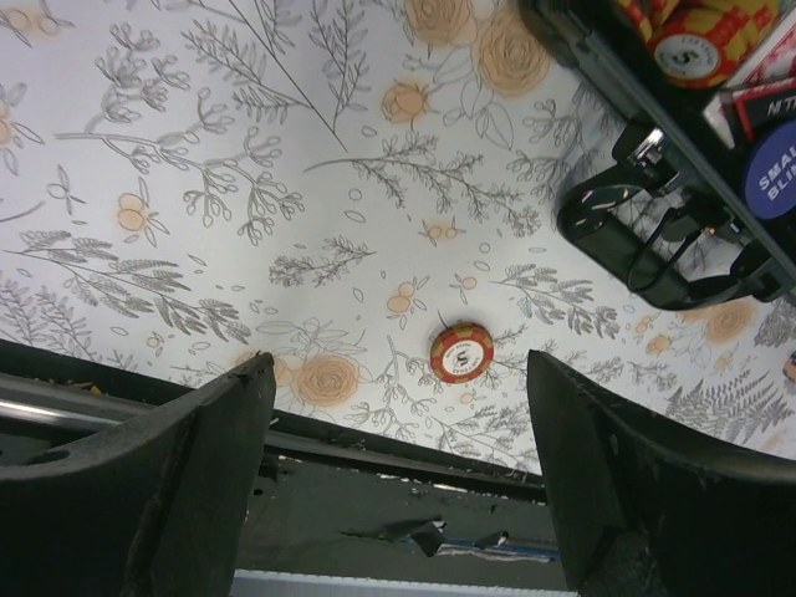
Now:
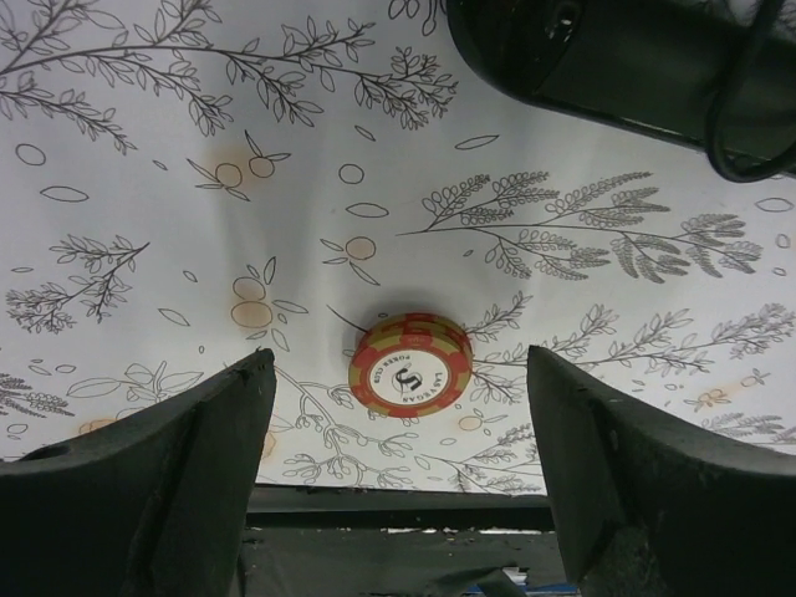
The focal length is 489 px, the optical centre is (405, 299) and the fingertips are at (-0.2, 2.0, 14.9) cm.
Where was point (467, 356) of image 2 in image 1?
[493, 352]
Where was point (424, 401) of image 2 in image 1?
[462, 373]
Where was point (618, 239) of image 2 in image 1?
[571, 308]
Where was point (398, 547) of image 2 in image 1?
[376, 492]
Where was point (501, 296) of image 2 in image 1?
[515, 324]
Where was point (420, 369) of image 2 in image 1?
[470, 353]
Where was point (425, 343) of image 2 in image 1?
[481, 339]
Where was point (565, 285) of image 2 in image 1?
[543, 325]
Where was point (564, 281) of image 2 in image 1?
[543, 323]
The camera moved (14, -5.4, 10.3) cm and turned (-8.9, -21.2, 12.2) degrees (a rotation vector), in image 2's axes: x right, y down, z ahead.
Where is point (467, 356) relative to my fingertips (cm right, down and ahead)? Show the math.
Same point in image 1: (493, 352)
Lens distortion: small
Without the rotation = (493, 352) rotated by (8.9, 21.2, -12.2) degrees = (705, 233)
Parallax in x = 705 − 467 = 238 px
Pixels from centre = 705 − 405 = 300 px
Depth = (focal length × move right − pixels from centre × move ahead) / parallax = (489 × 14 − 300 × 10.3) / 238 = (6846 − 3090) / 238 = 3756 / 238 = 15.8 cm
Right of the camera = (x − centre x) × depth / focal length = (467 − 405) × 15.8 / 489 = 2.0 cm
Down from the camera = (y − centre y) × depth / focal length = (356 − 299) × 15.8 / 489 = 1.8 cm
From the fingertips = (right, down, depth) − fingertips = (2.0, 1.8, 15.8) − (-0.2, 2.0, 14.9) = (2.2, -0.2, 0.9) cm
Between the fingers? maybe
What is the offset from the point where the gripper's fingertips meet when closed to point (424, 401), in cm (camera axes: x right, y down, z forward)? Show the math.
Same point in image 1: (462, 373)
Lens distortion: small
Without the rotation = (462, 373) rotated by (8.9, 21.2, -12.2) degrees = (669, 264)
Parallax in x = 669 − 424 = 245 px
Pixels from centre = 669 − 405 = 264 px
Depth = (focal length × move right − pixels from centre × move ahead) / parallax = (489 × 14 − 264 × 10.3) / 245 = (6846 − 2719.2) / 245 = 4126.8 / 245 = 16.8 cm
Right of the camera = (x − centre x) × depth / focal length = (424 − 405) × 16.8 / 489 = 0.7 cm
Down from the camera = (y − centre y) × depth / focal length = (401 − 299) × 16.8 / 489 = 3.5 cm
From the fingertips = (right, down, depth) − fingertips = (0.7, 3.5, 16.8) − (-0.2, 2.0, 14.9) = (0.9, 1.5, 1.9) cm
Between the fingers? no
